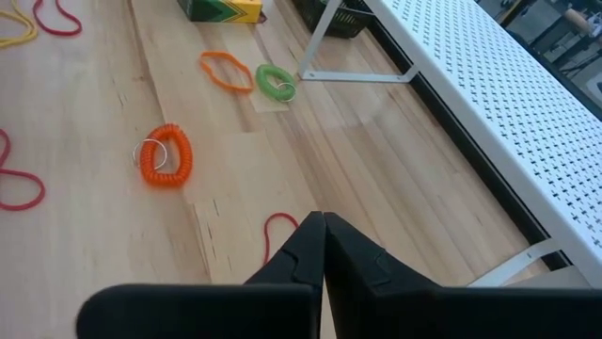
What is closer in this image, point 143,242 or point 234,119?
point 143,242

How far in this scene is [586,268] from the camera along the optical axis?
171 mm

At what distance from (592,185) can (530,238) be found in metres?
0.205

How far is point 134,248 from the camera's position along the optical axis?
0.676 ft

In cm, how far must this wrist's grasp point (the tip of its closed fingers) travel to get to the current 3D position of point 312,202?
17.7

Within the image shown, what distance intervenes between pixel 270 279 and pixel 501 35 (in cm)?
42.7

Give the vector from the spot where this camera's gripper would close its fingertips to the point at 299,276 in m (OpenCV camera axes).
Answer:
(-0.010, 0.003, -0.047)

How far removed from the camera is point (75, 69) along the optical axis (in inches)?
10.49

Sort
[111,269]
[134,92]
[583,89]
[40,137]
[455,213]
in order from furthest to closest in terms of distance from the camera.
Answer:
[583,89], [455,213], [134,92], [40,137], [111,269]

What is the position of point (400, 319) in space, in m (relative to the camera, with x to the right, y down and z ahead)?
(0.015, 0.022, 0.045)

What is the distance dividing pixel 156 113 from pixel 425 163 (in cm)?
31.7

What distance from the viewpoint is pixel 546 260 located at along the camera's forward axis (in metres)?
0.370

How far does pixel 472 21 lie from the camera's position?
0.343 meters

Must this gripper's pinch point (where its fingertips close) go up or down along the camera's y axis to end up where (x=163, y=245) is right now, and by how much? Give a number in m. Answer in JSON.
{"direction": "down", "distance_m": 0.034}

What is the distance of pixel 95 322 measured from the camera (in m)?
0.035

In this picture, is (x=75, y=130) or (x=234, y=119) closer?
(x=75, y=130)

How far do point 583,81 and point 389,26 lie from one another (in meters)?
2.898

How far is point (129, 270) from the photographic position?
19.8cm

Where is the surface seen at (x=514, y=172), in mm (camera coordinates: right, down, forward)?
(139, 1, 195)

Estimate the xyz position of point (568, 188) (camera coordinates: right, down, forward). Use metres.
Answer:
(0.176, 0.012, 0.197)

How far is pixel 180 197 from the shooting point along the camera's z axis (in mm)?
238

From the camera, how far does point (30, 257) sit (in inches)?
7.15

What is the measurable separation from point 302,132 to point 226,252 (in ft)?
0.520

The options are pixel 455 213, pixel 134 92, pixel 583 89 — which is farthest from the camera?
pixel 583 89

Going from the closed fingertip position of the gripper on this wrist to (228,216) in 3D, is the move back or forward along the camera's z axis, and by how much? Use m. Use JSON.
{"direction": "forward", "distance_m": 0.137}

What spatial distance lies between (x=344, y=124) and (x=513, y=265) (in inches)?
9.81

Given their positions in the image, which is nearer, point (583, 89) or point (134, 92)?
point (134, 92)
